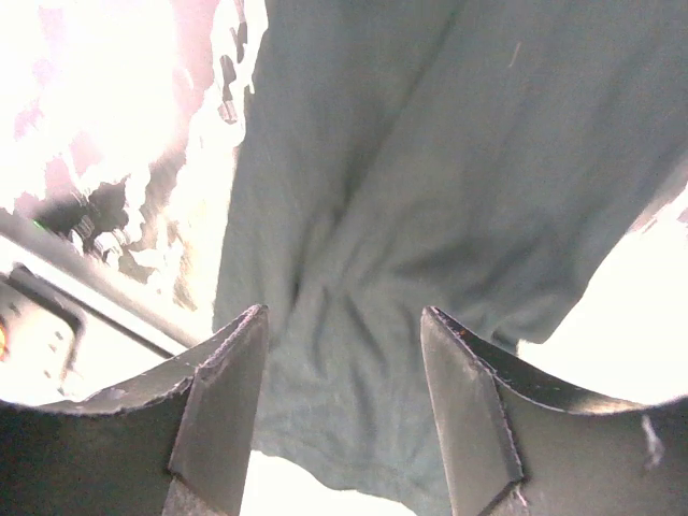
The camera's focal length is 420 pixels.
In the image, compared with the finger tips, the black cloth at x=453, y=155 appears higher.
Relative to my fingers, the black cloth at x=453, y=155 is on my right.
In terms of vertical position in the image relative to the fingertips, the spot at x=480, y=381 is further down.
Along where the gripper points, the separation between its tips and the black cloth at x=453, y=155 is 0.118 meters.
